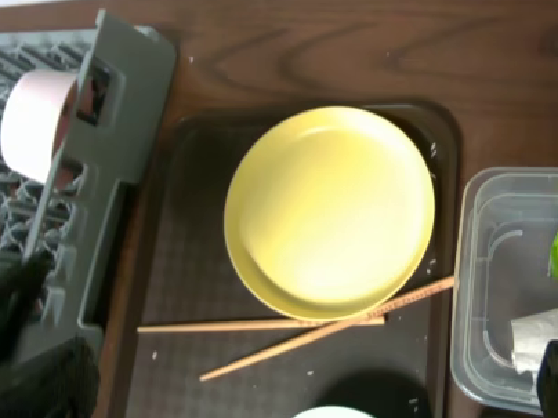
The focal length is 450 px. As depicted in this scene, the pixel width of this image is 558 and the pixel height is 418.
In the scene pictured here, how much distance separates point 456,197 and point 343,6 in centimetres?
22.5

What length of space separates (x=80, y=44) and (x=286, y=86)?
0.871 ft

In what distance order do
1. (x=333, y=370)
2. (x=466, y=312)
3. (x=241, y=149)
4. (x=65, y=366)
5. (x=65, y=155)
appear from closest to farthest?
(x=65, y=366)
(x=466, y=312)
(x=333, y=370)
(x=65, y=155)
(x=241, y=149)

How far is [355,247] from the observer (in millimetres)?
374

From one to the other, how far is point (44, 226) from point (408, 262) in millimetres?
311

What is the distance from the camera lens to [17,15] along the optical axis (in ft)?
2.125

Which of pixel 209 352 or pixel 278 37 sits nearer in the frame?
pixel 209 352

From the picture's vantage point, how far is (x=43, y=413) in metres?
0.079

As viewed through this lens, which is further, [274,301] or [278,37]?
[278,37]

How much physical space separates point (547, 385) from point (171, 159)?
43.2 centimetres

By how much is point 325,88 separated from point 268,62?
0.239ft

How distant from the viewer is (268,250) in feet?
1.331

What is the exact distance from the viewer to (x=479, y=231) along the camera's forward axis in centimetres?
33.0

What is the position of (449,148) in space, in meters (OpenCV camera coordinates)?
(0.142, -0.050, 0.362)

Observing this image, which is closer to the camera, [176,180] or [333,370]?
[333,370]

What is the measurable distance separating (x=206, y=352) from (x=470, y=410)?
22.6cm

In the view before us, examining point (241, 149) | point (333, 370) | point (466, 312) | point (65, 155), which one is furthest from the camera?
point (241, 149)

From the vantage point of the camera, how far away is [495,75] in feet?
1.189

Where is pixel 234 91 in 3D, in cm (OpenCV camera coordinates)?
(-4.5, -12.1, 46.7)

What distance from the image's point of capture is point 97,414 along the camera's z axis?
0.440m

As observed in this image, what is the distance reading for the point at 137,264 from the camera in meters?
0.462

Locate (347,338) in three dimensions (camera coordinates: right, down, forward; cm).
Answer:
(5.6, 10.6, 36.0)

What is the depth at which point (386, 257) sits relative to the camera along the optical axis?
361 millimetres
